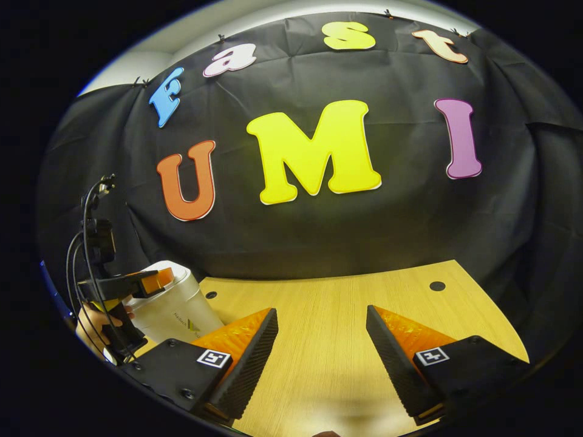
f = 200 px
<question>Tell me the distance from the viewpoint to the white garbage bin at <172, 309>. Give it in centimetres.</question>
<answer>29.9 centimetres</answer>
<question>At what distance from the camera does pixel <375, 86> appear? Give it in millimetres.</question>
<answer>424 millimetres</answer>
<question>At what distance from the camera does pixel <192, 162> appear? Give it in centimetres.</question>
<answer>65.2 centimetres</answer>
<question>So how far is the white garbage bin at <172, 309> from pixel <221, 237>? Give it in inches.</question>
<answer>16.8 inches</answer>
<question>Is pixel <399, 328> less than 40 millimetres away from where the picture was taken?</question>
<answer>No</answer>
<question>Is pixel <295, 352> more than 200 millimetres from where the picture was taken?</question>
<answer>Yes</answer>
